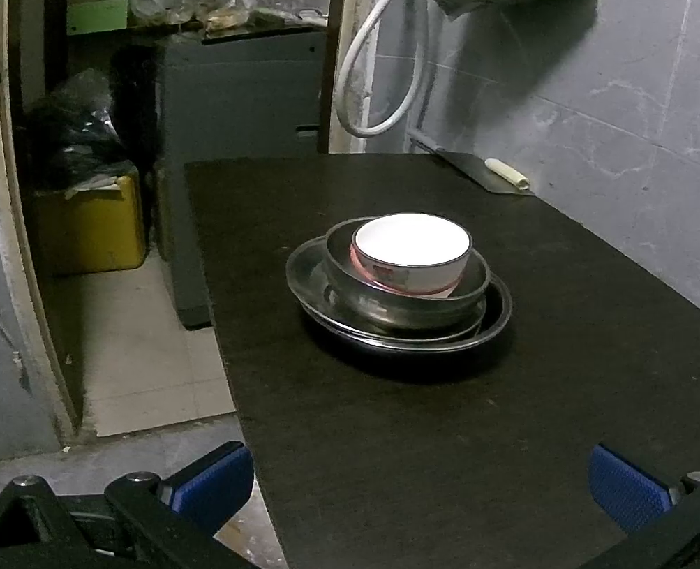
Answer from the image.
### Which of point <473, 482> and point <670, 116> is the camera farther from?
point <670, 116>

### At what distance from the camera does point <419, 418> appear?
0.318 meters

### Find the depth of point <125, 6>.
1.972 meters

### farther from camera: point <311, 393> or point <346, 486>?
point <311, 393>

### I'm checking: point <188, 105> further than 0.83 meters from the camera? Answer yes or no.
yes

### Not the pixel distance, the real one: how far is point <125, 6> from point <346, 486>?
2.421 meters

